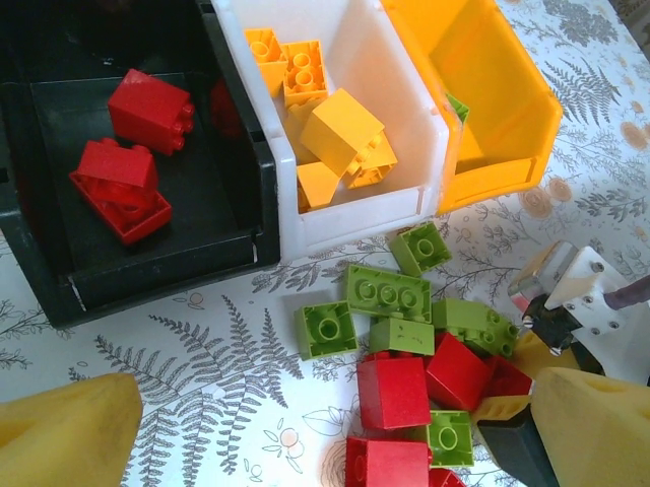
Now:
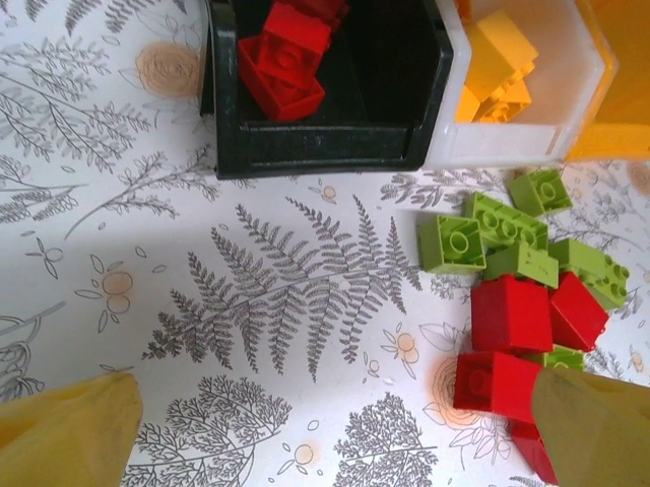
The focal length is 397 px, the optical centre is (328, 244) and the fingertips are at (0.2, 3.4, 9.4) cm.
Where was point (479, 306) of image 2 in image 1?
[364, 382]
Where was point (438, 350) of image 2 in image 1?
[325, 436]
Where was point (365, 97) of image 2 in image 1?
[226, 189]
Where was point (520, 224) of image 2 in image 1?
[404, 285]
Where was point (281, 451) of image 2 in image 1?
out of view
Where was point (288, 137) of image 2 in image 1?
[122, 275]
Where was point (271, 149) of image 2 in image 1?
[106, 291]
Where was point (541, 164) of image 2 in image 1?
[415, 223]
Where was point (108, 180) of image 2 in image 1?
out of view
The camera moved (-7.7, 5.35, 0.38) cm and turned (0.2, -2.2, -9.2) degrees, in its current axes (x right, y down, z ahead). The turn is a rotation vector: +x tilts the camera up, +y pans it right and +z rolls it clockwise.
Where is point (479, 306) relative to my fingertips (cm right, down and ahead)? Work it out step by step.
Match in image 1: (364, 382)
Lens distortion: small
Corrected for the turn = (364, 382) rotated by (-0.2, 2.2, 9.2) degrees = (357, 389)
Shift in x = 357 - 479 = -122 px
Pixels from centre = 357 - 328 = 29 px
Depth = (focal length * move right - pixels from centre * move ahead) / shift = (397 * (-7.7) - 29 * 0.38) / (-122) = (-3056.9 - 11.02) / (-122) = -3067.92 / (-122) = 25.1 cm
Right of the camera = (x - centre x) * depth / focal length = (479 - 328) * 25.1 / 397 = 9.5 cm
Down from the camera = (y - centre y) * depth / focal length = (306 - 244) * 25.1 / 397 = 3.9 cm
Offset = (right, down, depth) - fingertips = (9.5, 3.9, 25.1) - (0.2, 3.4, 9.4) = (9.3, 0.5, 15.7) cm
Would the fingertips close on that exact spot? no
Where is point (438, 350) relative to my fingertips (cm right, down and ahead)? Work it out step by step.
Match in image 1: (325, 436)
Lens distortion: small
Corrected for the turn = (325, 436) rotated by (-0.2, 2.2, 9.2) degrees = (309, 436)
Shift in x = 309 - 438 = -129 px
Pixels from centre = 309 - 328 = -19 px
Depth = (focal length * move right - pixels from centre * move ahead) / shift = (397 * (-7.7) - (-19) * 0.38) / (-129) = (-3056.9 - (-7.22)) / (-129) = -3049.68 / (-129) = 23.6 cm
Right of the camera = (x - centre x) * depth / focal length = (438 - 328) * 23.6 / 397 = 6.5 cm
Down from the camera = (y - centre y) * depth / focal length = (350 - 244) * 23.6 / 397 = 6.3 cm
Offset = (right, down, depth) - fingertips = (6.5, 6.3, 23.6) - (0.2, 3.4, 9.4) = (6.3, 2.9, 14.2) cm
Would the fingertips close on that exact spot? no
